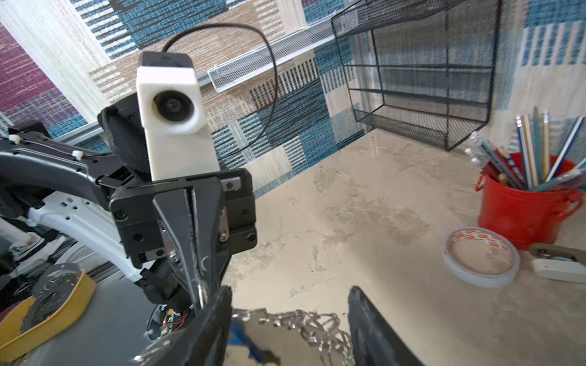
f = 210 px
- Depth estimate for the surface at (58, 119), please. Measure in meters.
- 0.532 meters
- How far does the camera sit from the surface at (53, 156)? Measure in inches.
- 10.5 inches
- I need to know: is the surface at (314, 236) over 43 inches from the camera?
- no
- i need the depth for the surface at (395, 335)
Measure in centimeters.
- 6.7 centimeters
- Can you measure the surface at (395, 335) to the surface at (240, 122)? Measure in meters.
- 0.692 meters
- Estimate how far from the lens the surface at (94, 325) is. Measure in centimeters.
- 55.4 centimeters
